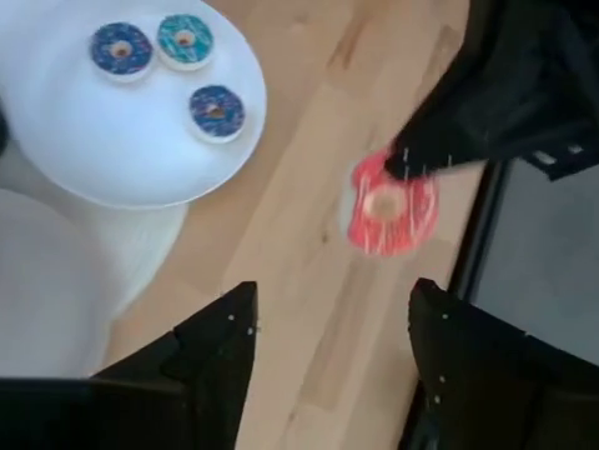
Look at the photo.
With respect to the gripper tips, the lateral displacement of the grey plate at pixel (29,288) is 19 cm to the left.
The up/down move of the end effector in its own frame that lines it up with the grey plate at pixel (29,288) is 8 cm down.
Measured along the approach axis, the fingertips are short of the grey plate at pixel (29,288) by 16 cm.
